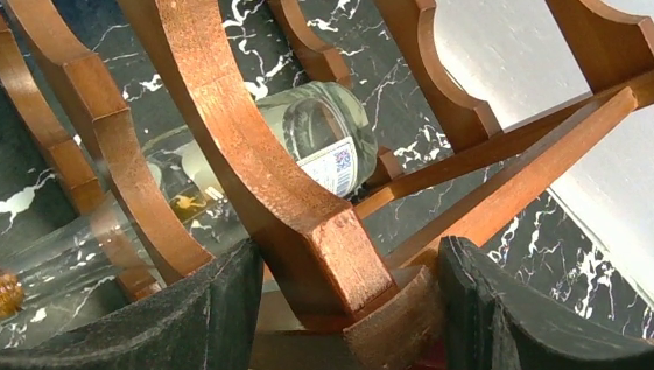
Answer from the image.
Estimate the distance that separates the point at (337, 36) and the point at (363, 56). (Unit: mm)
31 mm.
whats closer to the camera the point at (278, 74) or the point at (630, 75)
The point at (630, 75).
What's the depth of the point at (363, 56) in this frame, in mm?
482 mm.
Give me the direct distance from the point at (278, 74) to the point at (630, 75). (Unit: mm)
276 mm.
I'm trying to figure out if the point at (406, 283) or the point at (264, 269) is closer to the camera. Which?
The point at (406, 283).
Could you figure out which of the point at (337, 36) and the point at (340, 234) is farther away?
The point at (337, 36).
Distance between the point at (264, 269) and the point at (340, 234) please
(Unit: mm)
38 mm.
